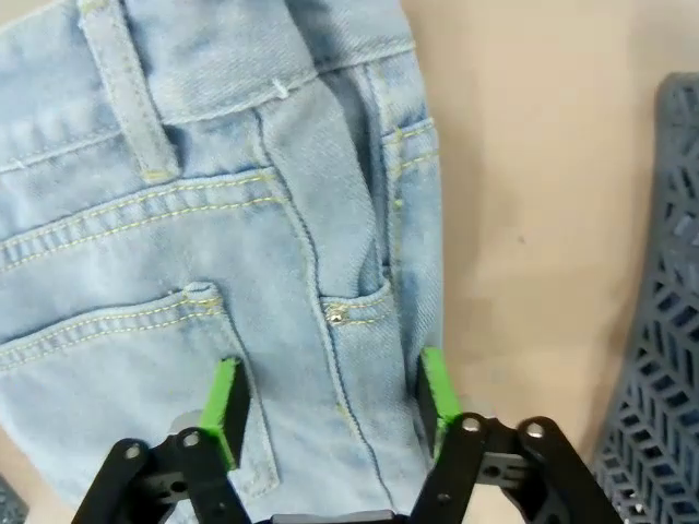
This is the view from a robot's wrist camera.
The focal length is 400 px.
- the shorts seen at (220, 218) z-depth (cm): 11.1
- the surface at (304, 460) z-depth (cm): 15.7
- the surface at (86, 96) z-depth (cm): 8.3
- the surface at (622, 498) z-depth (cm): 15.9
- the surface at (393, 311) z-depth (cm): 12.5
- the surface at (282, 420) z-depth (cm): 14.8
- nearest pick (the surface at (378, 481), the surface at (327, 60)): surface at (327, 60)
